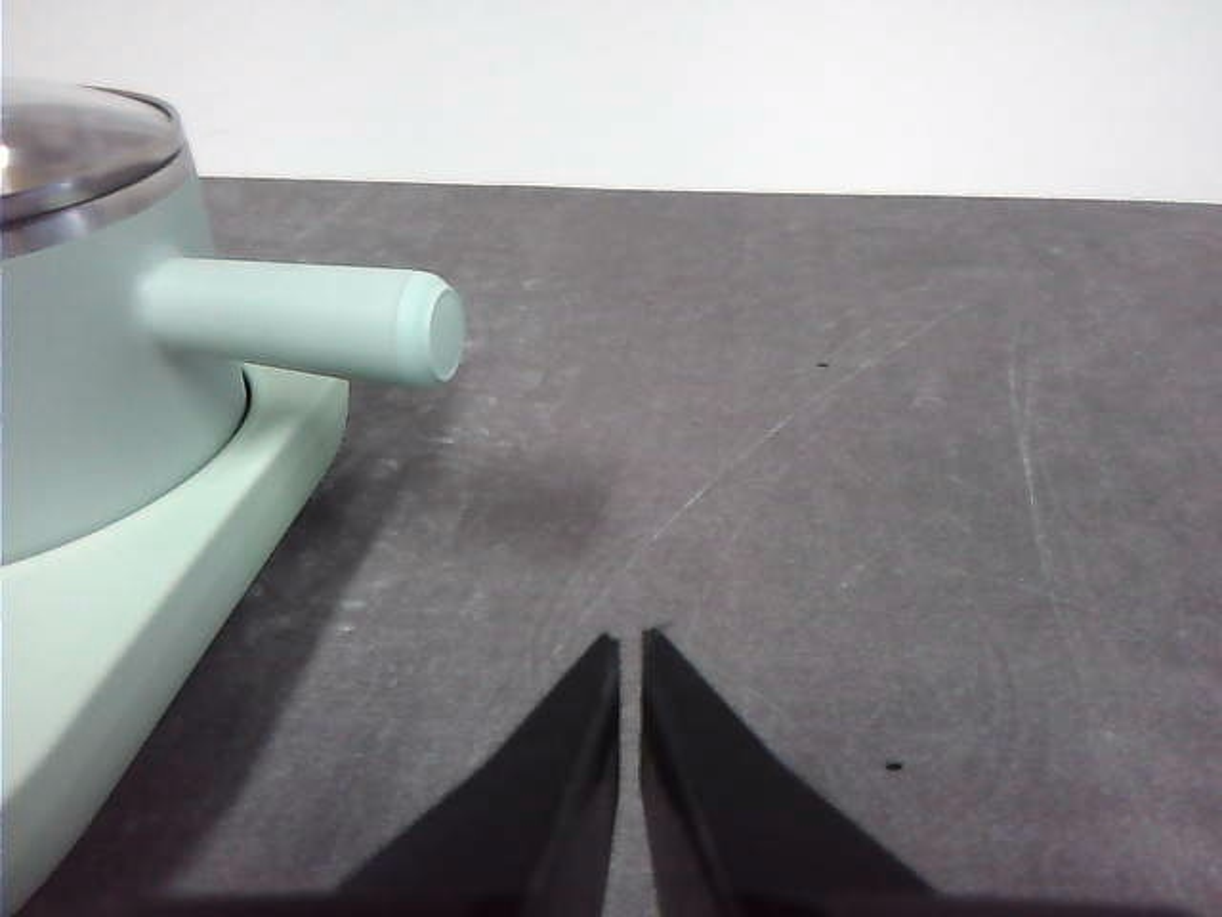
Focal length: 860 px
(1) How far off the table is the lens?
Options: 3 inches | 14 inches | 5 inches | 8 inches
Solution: 8 inches
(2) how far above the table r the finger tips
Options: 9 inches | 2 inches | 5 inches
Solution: 5 inches
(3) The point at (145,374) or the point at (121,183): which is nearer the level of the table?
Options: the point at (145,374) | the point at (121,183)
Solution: the point at (145,374)
